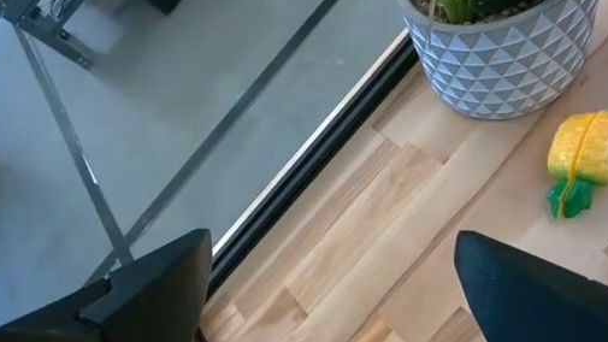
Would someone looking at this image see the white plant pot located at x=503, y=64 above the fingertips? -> Yes
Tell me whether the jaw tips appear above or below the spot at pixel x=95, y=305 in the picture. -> Above
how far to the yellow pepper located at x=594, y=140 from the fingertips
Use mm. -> 254 millimeters
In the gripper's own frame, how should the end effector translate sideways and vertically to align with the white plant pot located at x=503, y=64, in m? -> Right: 0.133 meters and up: 0.038 meters
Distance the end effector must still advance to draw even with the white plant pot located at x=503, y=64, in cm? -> 18.7 centimeters
